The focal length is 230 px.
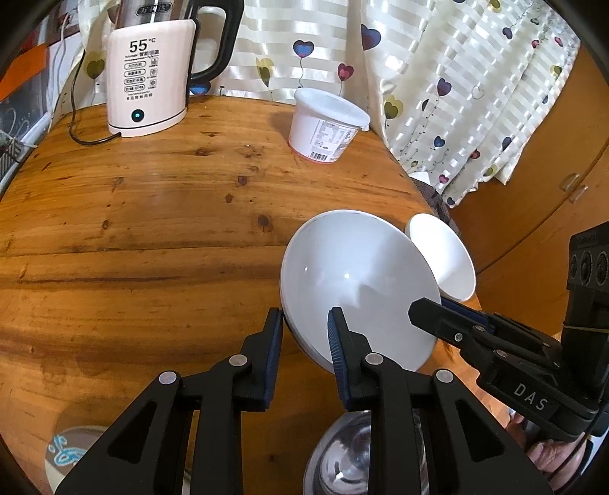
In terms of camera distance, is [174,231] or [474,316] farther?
[174,231]

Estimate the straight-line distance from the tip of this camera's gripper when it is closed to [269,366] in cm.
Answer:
5.3

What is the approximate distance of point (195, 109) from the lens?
1.074 feet

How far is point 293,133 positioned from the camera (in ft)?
1.046

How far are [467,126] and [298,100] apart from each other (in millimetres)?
697

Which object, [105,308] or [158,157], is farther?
[158,157]

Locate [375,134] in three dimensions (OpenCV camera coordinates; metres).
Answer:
(0.182, -0.299, 0.507)

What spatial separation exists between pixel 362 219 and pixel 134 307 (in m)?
0.191

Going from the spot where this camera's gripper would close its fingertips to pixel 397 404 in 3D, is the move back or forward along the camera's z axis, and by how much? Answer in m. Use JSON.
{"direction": "back", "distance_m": 0.076}

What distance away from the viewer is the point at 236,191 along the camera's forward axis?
0.251 m

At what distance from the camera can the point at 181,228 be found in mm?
204

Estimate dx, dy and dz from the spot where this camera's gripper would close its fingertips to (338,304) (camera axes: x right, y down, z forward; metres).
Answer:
(0.026, 0.000, 0.031)

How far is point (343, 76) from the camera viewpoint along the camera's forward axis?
0.444 meters

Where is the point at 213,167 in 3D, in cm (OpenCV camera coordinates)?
(-11.0, -10.9, 26.1)

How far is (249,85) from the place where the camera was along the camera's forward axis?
1.275ft

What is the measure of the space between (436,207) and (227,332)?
78.6 cm

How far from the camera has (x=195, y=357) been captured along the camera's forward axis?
15.1 centimetres

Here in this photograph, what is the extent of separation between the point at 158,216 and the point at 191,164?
0.299 feet

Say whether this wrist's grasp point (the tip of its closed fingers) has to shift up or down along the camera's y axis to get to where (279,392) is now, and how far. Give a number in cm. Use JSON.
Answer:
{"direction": "down", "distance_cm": 7.1}

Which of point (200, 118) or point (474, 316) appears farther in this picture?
point (200, 118)

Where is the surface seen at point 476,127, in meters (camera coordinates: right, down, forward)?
(0.599, -0.441, 0.548)

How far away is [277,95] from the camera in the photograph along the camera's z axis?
1.452ft

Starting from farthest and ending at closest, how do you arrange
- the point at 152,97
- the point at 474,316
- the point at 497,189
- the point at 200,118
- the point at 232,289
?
1. the point at 497,189
2. the point at 200,118
3. the point at 152,97
4. the point at 232,289
5. the point at 474,316

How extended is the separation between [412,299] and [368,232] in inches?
2.33

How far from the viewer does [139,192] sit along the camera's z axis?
0.206 m

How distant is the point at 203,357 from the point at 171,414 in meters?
0.114

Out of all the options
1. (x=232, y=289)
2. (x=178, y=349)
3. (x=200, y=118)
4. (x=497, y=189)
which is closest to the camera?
(x=178, y=349)
